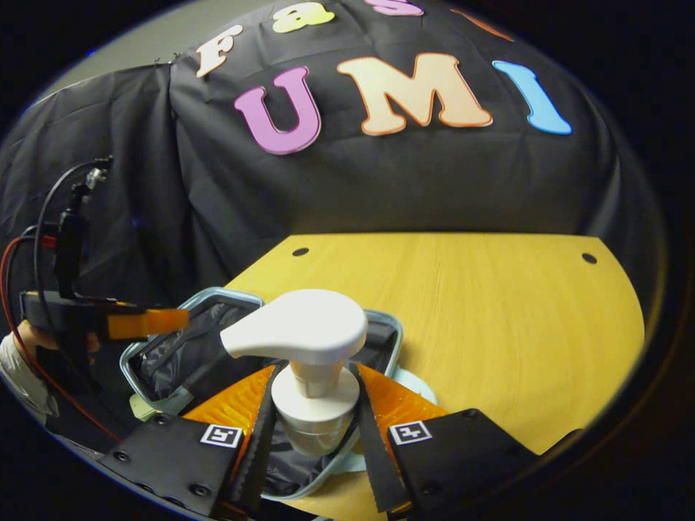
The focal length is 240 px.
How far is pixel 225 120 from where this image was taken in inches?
23.69

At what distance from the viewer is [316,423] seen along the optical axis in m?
0.09

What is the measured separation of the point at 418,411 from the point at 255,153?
32.96 inches

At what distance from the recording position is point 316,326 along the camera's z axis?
7.9cm

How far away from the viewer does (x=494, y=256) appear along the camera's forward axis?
53.4 centimetres

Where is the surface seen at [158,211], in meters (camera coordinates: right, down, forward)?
(-0.723, -0.228, 0.662)

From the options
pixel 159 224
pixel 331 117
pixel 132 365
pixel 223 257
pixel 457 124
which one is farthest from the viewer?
pixel 223 257

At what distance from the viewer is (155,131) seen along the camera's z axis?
53.0cm

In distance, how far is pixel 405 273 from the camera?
54.5cm

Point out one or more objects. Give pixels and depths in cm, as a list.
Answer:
- table (489, 304): 39.5 cm
- suitcase (213, 293): 53.9 cm
- white pump bottle (297, 329): 7.7 cm

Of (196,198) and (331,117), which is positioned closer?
(331,117)

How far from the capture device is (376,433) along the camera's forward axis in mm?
69

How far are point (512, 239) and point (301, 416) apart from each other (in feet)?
2.48

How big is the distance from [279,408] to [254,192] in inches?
32.32

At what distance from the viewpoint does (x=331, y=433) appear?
99 millimetres

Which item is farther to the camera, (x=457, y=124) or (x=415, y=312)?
(x=457, y=124)

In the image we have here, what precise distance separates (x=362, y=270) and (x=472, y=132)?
552mm

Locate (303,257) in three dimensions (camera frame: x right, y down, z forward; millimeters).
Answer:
(-131, -11, 687)
